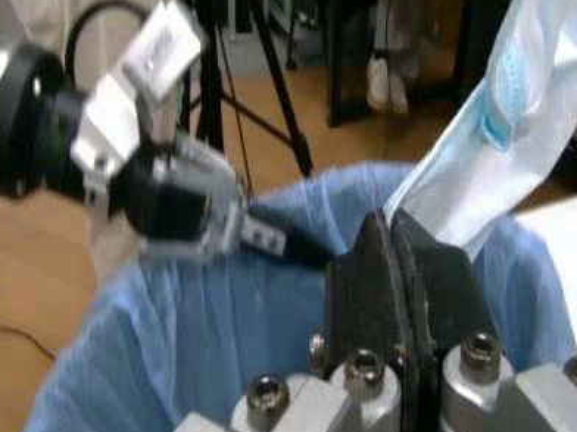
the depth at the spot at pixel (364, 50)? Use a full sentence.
From the lens, the spot at pixel (364, 50) is about 2.428 m away.

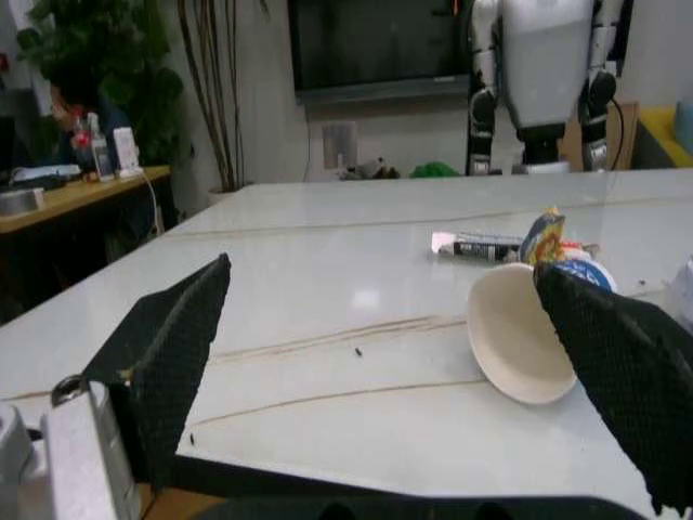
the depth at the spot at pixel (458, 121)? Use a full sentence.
From the lens, the spot at pixel (458, 121) is about 2.284 m away.

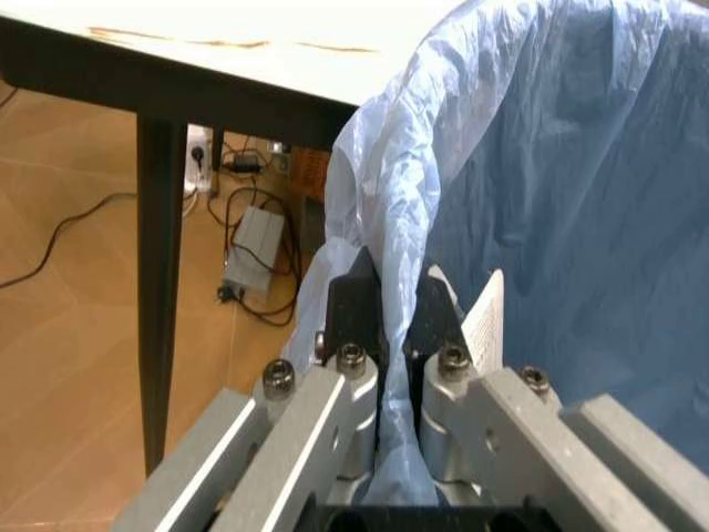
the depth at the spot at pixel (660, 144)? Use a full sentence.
From the lens, the spot at pixel (660, 144) is about 0.168 m away.

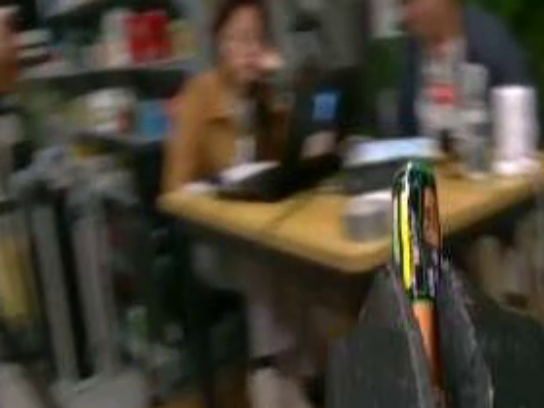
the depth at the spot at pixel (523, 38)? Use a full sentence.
From the lens, the spot at pixel (523, 38) is about 2.393 m away.

